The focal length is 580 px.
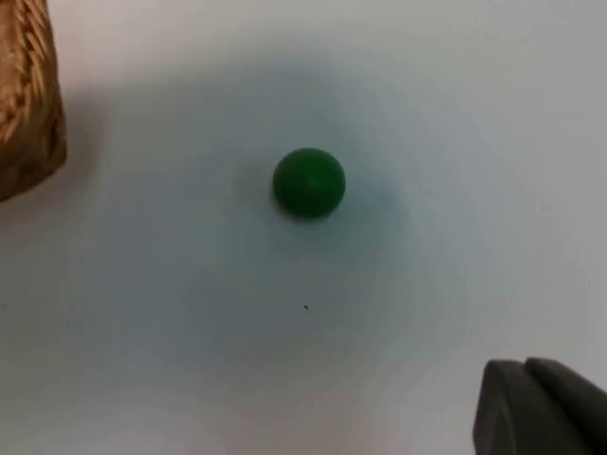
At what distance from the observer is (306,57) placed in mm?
427

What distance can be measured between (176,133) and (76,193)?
0.079 metres

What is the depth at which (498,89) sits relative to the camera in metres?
0.407

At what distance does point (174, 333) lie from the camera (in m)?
0.351

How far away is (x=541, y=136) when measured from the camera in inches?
15.40

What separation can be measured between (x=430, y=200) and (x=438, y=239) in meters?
0.028

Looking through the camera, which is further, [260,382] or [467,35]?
[467,35]

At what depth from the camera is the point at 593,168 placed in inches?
14.96

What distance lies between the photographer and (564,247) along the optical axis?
1.180 feet

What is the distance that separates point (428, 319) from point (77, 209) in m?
0.238

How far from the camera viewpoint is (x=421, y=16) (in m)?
0.436

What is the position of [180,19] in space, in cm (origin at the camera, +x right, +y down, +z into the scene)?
(-9.3, -17.2, 44.6)

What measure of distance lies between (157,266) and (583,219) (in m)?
0.270

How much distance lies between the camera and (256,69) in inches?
16.69

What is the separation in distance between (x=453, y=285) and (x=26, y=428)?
264 millimetres

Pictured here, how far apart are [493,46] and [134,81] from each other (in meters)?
0.262

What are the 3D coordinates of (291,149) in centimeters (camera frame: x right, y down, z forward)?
(-0.7, -6.5, 39.7)

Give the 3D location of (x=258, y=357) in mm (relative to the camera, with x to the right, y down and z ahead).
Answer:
(-26, 68, 343)

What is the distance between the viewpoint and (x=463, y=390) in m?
0.331

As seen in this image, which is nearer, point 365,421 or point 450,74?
point 365,421
